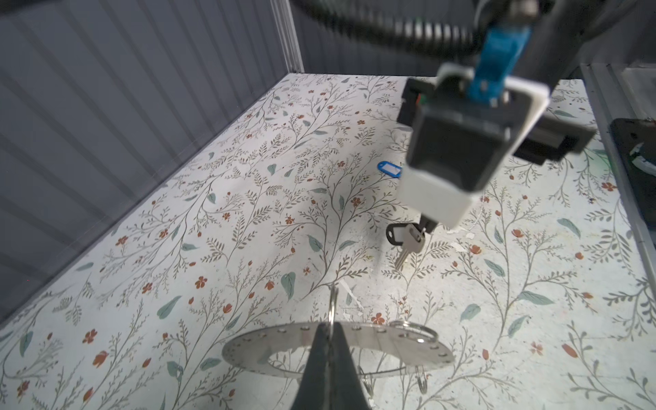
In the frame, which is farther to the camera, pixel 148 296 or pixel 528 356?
pixel 148 296

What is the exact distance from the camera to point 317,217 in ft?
1.147

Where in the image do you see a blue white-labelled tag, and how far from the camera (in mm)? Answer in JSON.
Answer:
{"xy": [388, 168], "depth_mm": 387}

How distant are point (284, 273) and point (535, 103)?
0.919ft

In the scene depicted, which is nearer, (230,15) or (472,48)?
(472,48)

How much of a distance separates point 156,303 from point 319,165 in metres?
0.309

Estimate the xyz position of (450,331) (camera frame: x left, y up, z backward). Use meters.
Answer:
(-0.123, -0.118, -0.231)

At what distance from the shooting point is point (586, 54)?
1.546ft

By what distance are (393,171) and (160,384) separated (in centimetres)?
39.1

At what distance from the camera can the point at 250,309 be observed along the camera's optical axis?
27.8cm

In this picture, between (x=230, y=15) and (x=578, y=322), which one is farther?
(x=230, y=15)

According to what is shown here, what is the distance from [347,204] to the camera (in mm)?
356

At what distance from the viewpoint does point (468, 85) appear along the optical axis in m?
0.083

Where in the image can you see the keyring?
[390,345]

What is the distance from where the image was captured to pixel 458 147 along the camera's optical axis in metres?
0.078

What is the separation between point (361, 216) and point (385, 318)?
0.132 m

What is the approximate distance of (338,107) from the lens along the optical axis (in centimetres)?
54.6

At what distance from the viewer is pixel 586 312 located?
0.221 m

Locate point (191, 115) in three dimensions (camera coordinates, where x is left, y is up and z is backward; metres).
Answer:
(0.314, 0.193, -0.530)
